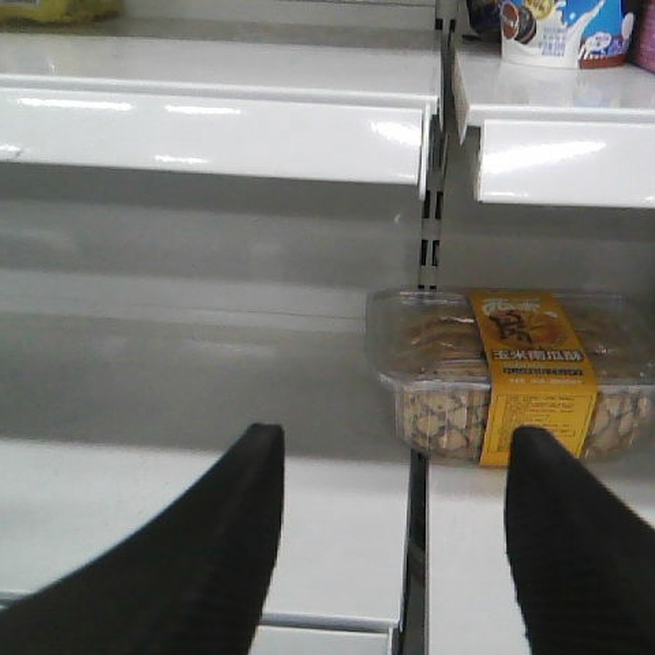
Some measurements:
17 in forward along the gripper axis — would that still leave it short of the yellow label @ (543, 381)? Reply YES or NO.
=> NO
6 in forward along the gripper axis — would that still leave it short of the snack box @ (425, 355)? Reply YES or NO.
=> YES
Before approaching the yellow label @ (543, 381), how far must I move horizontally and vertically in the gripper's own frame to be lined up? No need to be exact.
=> Right 0.10 m, down 0.14 m
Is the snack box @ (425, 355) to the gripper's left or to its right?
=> Right
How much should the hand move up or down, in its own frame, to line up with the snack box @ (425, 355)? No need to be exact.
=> Down 0.14 m
